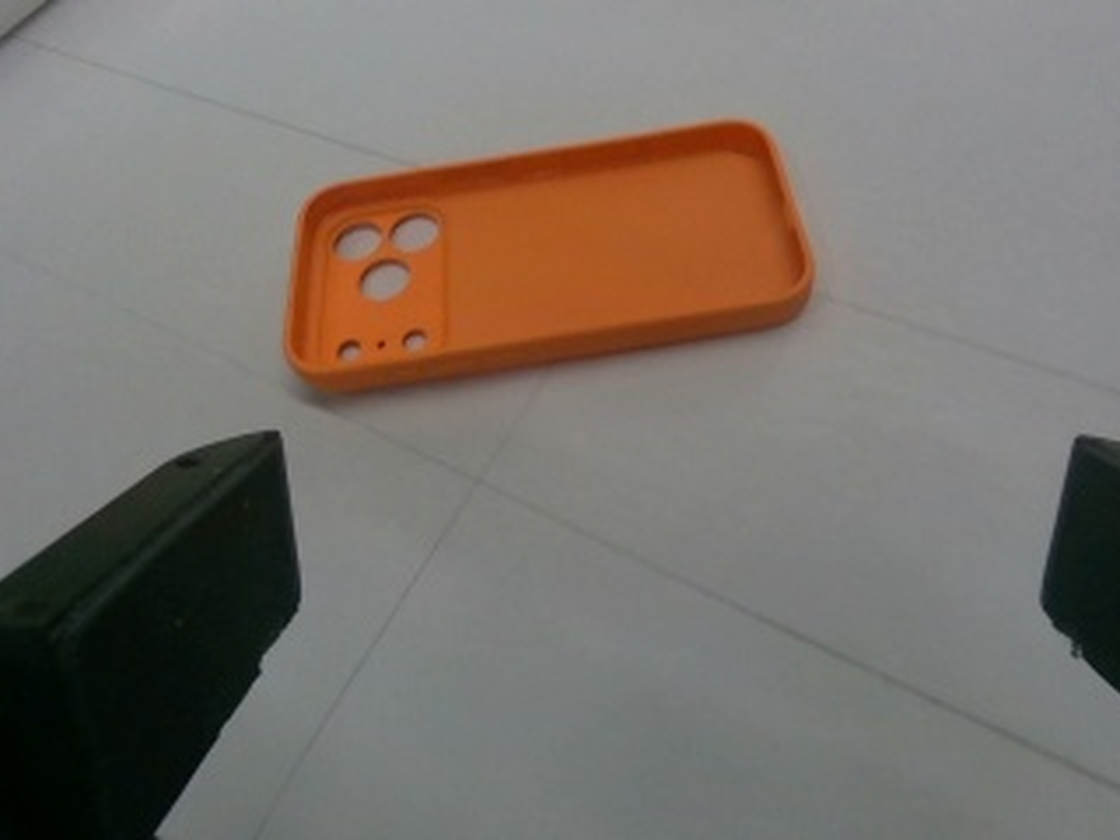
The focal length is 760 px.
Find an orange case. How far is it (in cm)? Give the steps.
Position in the image: (621, 243)
Endpoints: (291, 297), (795, 216)
Span in pixels = sqrt((795 - 291)^2 + (297 - 216)^2) = 510 px
Real span: about 15.9 cm
Distance = focal length * real span / span in pixels = 760 * 15.9 / 510 = 23.7 cm
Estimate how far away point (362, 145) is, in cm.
27.9
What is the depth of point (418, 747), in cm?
17.8
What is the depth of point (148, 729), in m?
0.065
